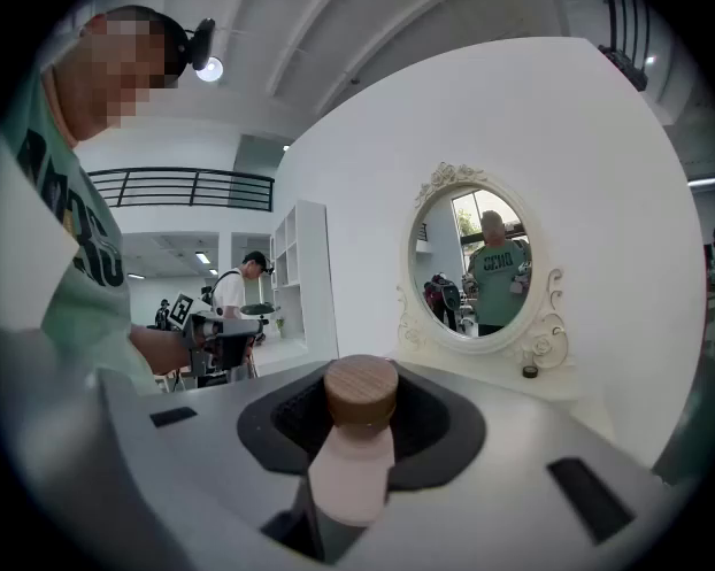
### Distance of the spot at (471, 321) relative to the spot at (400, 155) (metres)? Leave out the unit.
0.852

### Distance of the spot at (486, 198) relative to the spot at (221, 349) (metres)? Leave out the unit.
0.879

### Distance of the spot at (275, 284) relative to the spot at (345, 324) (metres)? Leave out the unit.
0.993

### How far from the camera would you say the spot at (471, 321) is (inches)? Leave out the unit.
22.9

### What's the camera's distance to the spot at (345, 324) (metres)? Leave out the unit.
1.264

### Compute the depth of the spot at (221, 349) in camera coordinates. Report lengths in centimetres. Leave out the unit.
27.8

